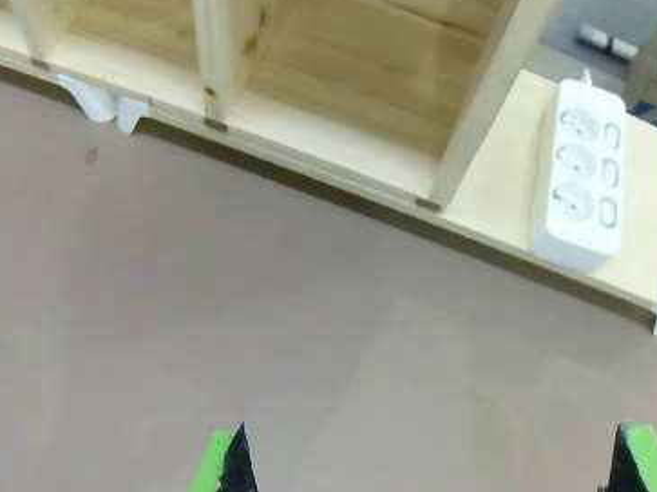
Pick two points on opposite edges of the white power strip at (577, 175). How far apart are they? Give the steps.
True size ≈ 7.6 cm
Edges: (539, 171), (624, 180)
Size in pixels = √((624 - 539)² + (180 - 171)²) = 85 px
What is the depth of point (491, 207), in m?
0.557
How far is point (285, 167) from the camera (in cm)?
58.8
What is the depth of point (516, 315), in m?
0.580
